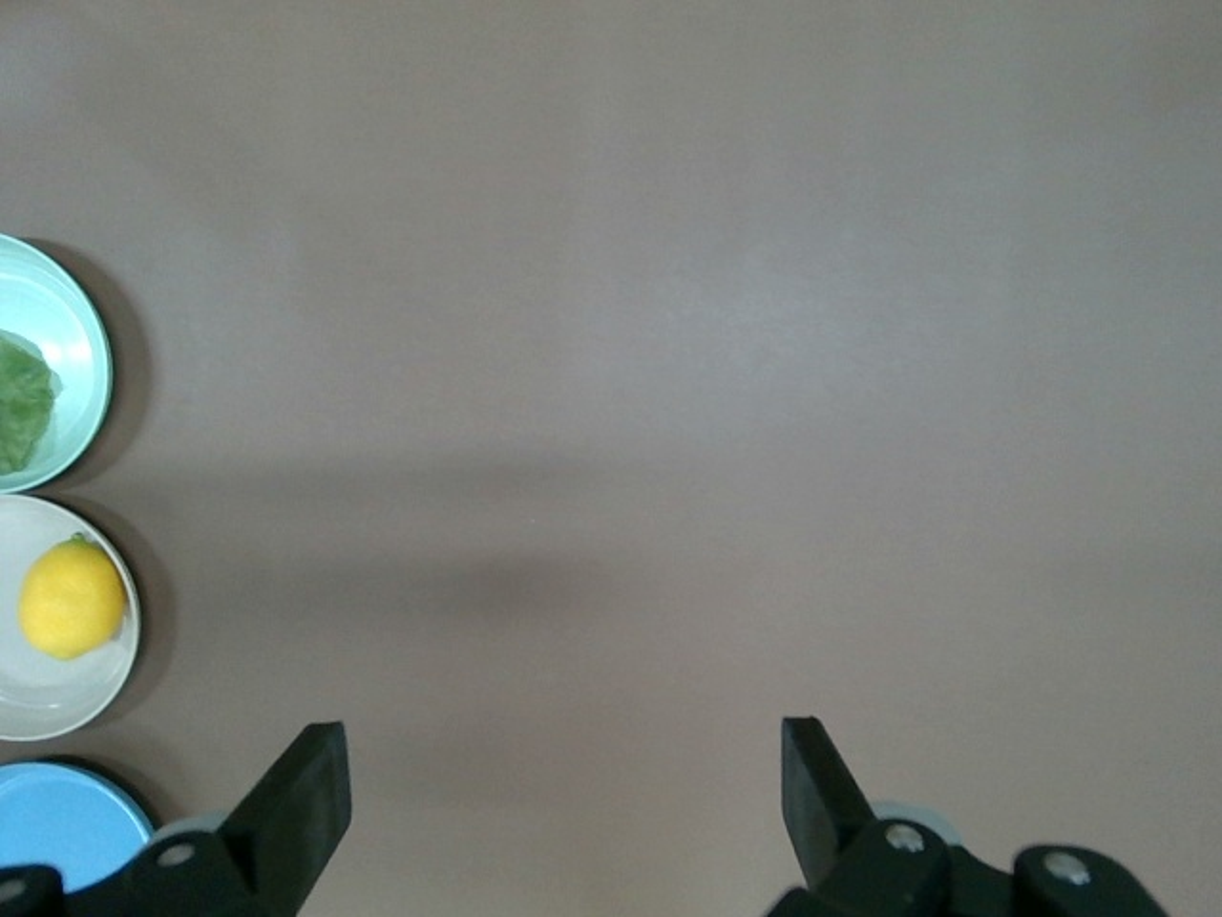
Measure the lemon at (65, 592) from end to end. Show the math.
True size ≈ 7.7 cm
Opposite edges: (46, 554), (93, 648)
Size in pixels = √((93 - 46)² + (648 - 554)²) = 105 px
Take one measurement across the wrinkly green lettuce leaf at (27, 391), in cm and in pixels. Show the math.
True size ≈ 9.4 cm
Opposite edges: (27, 342), (27, 465)
Size in pixels = 465 - 342 = 123 px
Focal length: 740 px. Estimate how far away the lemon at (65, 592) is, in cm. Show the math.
Distance = focal length · true size / size in pixels = 740 · 7.7 / 105 = 54.3 cm
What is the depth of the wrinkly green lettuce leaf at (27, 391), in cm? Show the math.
Distance = focal length · true size / size in pixels = 740 · 9.4 / 123 = 56.6 cm
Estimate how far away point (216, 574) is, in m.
0.587
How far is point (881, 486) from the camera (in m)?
0.561
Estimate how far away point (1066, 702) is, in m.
0.571
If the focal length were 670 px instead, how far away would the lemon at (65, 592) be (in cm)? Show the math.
Distance = focal length · true size / size in pixels = 670 · 7.7 / 105 = 49.1 cm
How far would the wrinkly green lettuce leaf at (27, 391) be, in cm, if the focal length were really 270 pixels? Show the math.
Distance = focal length · true size / size in pixels = 270 · 9.4 / 123 = 20.6 cm
